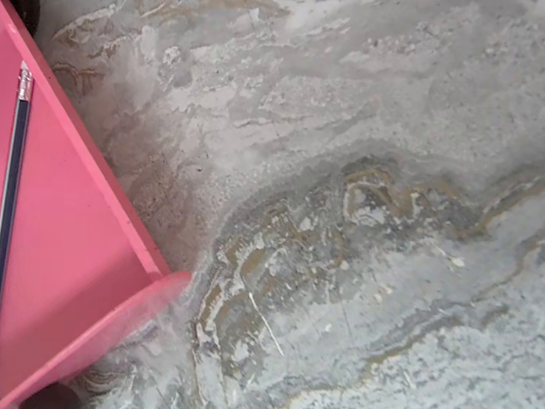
Prompt: Which one is more distant from the lens: the surface at column 508, row 85 or the surface at column 113, row 91?
Response: the surface at column 113, row 91

Prompt: Is the surface at column 97, row 10 or the surface at column 346, row 379 the nearer one?
Response: the surface at column 346, row 379

Prompt: How much further from the camera does the surface at column 169, row 62 appear to be than the surface at column 60, row 369?
Response: approximately 4.3cm

Prompt: What's the distance between the surface at column 97, row 10 and the surface at column 113, row 91?
Response: approximately 4.5cm

Prompt: Tell me the distance between the camera and the surface at column 99, row 383.
Response: approximately 22.8cm

